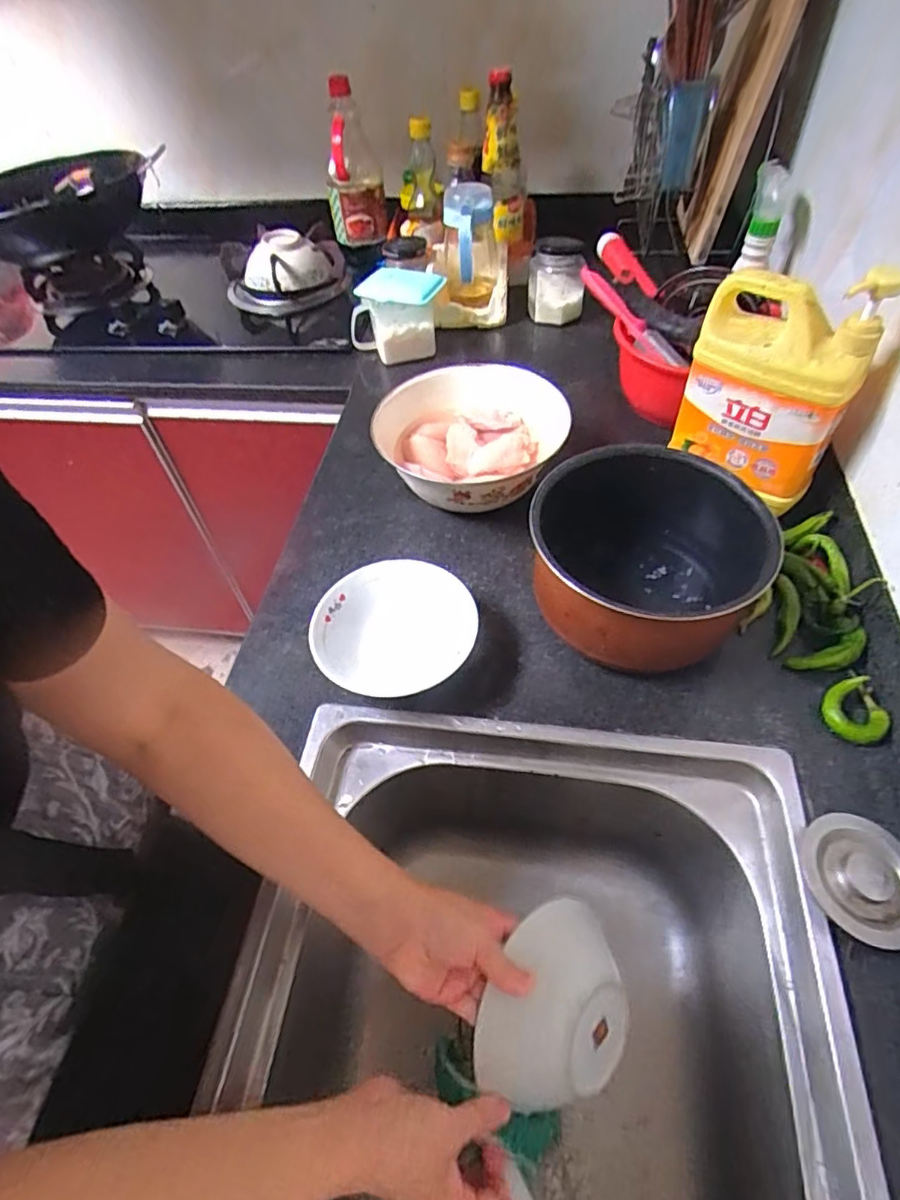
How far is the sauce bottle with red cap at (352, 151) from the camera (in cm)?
101.3
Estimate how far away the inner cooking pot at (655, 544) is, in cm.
54.9
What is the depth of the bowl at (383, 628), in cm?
55.8
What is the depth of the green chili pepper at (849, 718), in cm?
49.4
